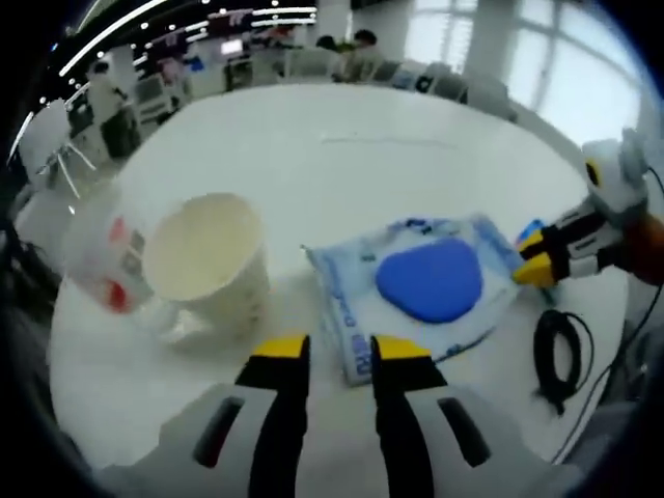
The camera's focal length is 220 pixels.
Okay, how far behind the point at (x=240, y=283) does the point at (x=326, y=332) sit in centimeters?

5.8 centimeters

Okay, how far behind the blue wipes pack at (x=420, y=285) does the point at (x=316, y=248) sit in centimeters?

2.8 centimeters

Okay, how far behind the point at (x=427, y=390) does the point at (x=351, y=392) sit in centimeters?

5.9 centimeters

